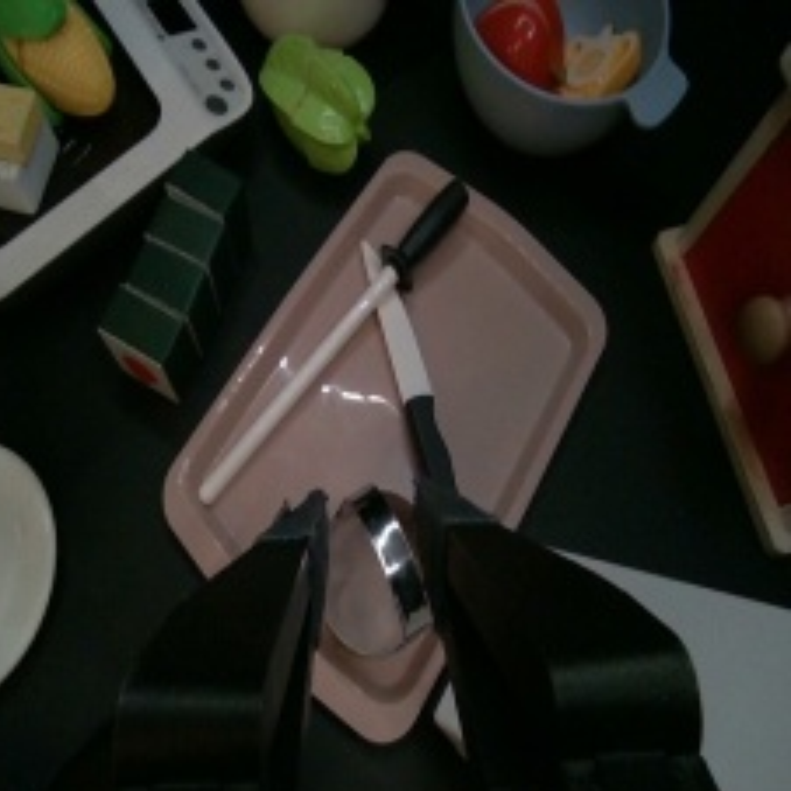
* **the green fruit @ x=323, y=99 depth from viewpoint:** 311 mm
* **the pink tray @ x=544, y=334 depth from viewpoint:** 312 mm
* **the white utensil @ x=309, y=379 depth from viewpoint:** 294 mm
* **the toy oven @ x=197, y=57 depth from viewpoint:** 324 mm
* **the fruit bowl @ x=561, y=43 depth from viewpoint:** 315 mm
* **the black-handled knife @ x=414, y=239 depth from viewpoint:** 306 mm
